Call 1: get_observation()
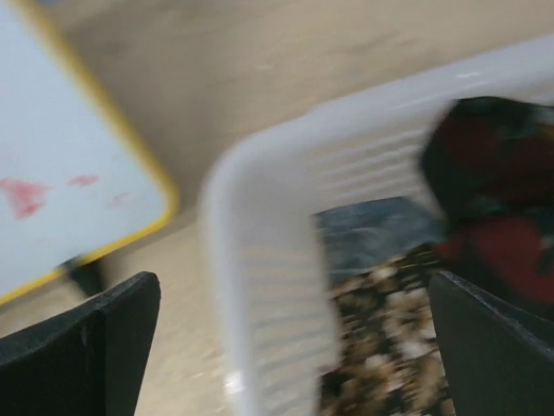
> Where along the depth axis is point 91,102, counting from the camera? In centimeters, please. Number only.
28.1
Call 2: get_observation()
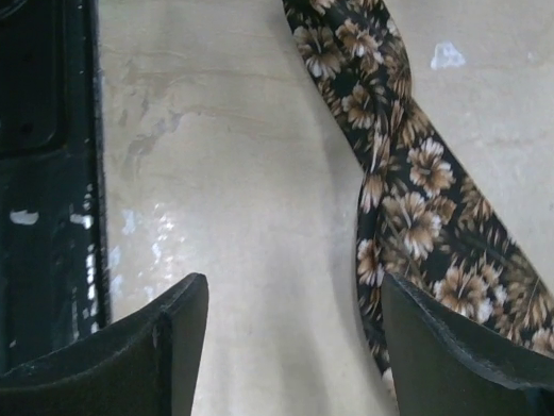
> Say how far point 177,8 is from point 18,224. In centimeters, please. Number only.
14.0
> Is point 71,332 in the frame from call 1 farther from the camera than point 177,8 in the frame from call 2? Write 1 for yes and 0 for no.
0
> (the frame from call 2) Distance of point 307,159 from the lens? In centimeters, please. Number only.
22.5
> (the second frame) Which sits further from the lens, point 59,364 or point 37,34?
point 37,34
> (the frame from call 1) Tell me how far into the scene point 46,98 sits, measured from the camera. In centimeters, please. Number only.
27.7
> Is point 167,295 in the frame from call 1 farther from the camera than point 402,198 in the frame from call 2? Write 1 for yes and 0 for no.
1
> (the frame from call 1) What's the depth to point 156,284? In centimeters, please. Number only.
15.1
